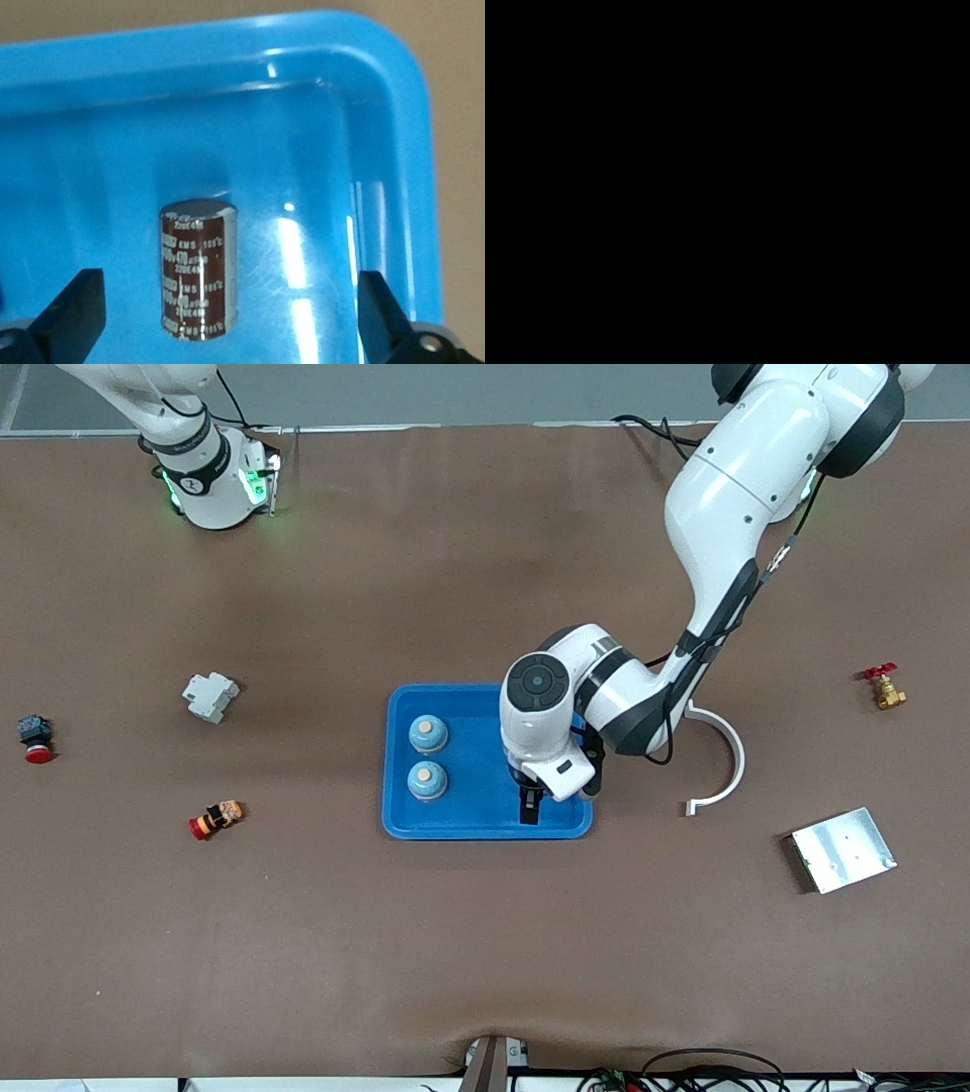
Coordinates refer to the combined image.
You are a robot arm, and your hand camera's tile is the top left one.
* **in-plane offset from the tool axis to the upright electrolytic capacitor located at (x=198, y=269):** 11 millimeters to the left / 15 millimeters up
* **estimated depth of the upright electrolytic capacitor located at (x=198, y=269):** 150 millimeters
